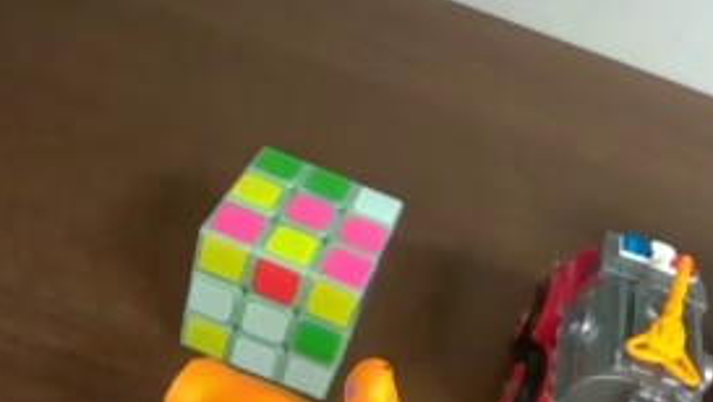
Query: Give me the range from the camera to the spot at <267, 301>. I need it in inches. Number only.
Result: 10.9
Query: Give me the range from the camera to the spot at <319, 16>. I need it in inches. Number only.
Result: 21.0
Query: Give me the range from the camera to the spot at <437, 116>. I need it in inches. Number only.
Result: 18.7
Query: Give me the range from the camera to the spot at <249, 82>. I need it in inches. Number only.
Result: 17.7
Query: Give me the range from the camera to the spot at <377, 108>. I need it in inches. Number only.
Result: 18.4
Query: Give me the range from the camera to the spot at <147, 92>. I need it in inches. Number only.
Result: 16.5
